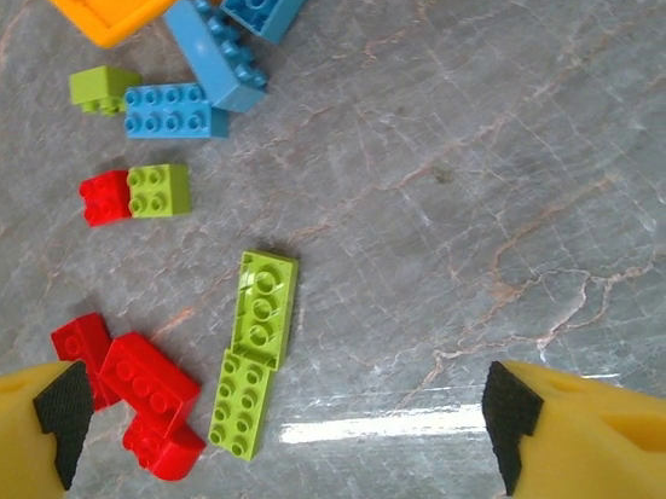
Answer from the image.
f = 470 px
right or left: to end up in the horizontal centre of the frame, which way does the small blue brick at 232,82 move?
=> right
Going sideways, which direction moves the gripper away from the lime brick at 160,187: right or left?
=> right
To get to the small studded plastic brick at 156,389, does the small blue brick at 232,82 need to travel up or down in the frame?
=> down
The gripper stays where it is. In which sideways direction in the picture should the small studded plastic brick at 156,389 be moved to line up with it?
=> right
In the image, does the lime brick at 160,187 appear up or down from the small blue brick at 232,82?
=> down
